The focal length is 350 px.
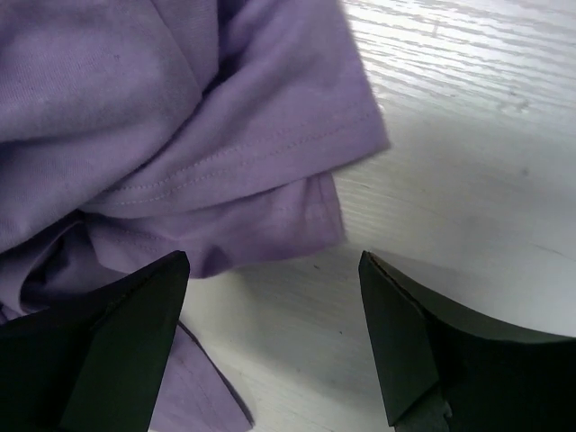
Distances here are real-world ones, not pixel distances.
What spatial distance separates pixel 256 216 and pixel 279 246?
0.055ft

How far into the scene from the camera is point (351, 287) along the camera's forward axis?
6.33 inches

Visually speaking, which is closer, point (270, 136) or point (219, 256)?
point (270, 136)

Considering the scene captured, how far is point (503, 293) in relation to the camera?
5.47 inches

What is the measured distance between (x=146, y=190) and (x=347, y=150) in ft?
0.263

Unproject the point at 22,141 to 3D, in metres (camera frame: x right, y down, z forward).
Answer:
(-0.086, -0.026, 0.112)

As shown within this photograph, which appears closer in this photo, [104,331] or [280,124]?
[104,331]

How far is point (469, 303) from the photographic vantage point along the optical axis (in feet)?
0.474

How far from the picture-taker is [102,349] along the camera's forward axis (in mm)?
82

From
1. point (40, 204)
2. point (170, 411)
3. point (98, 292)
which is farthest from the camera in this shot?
point (170, 411)

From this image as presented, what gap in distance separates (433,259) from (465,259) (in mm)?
12

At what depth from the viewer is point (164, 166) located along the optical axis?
0.433 feet

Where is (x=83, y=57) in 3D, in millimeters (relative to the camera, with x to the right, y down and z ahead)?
(-60, -48, 101)

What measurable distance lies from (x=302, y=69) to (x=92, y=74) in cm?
7.0

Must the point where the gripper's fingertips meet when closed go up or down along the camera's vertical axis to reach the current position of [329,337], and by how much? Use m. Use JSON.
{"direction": "down", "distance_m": 0.040}

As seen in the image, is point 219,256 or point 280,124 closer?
point 280,124

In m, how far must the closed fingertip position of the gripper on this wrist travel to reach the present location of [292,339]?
0.055

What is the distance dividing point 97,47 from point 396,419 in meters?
0.140

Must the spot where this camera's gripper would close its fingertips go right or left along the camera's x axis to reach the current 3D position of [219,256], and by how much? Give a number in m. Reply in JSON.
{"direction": "left", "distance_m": 0.026}

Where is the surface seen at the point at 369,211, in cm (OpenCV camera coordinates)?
(3.4, -0.4, 14.8)

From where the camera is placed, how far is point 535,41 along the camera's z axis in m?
0.114

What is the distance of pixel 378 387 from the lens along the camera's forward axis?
0.560ft

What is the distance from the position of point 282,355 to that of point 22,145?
14.6cm

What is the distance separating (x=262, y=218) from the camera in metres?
0.153

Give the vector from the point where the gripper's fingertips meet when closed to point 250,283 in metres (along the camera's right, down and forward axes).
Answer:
(-0.013, 0.015, 0.030)

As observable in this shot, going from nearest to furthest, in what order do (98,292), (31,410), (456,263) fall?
(31,410) → (98,292) → (456,263)

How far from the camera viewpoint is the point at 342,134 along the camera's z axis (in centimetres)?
13.6
